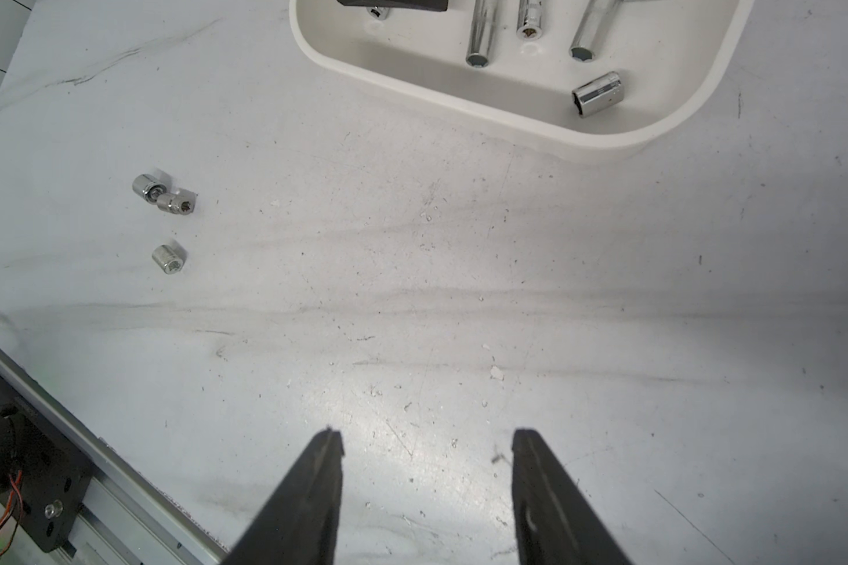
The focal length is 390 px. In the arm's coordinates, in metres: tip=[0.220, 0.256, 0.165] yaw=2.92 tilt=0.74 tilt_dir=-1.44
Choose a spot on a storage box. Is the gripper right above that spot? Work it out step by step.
Storage box: at (488, 114)
Where the gripper would land: (503, 375)
Gap right in the picture ~ 0.005 m (measured parallel to the ground, though from here the point appears left of the landing spot)
Gap up in the picture ~ 0.124 m
Picture right, in the arm's axes = (cos(yaw), sin(yaw)) = (cos(2.92), sin(2.92)) = (-0.976, 0.220)
Picture up, in the arm's axes = (-sin(yaw), cos(yaw)) = (-0.220, -0.976)
Move = gap right * picture right + gap up * picture up = 0.005 * (-0.976, 0.220) + 0.124 * (-0.220, -0.976) = (-0.032, -0.120) m
Target = tip + move = (0.220, 0.256) + (-0.032, -0.120) = (0.188, 0.136) m
Distance to move = sqrt((-0.032)**2 + (-0.120)**2) = 0.124 m
Lined up (within 0.02 m)? 0.124 >= 0.02, so no
